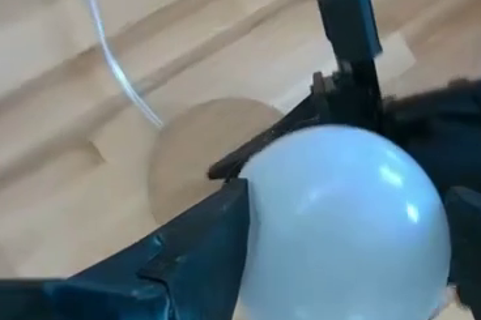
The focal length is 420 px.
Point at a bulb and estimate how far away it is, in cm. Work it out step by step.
Pixel: (343, 286)
Edge pixels: (248, 242), (448, 242)
Apparent size = 448 - 248 = 200 px
True size ≈ 4.7 cm
Distance = focal length × true size / apparent size = 420 × 4.7 / 200 = 9.9 cm
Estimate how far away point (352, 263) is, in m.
0.092
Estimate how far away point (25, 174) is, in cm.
33.5
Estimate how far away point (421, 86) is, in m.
0.436
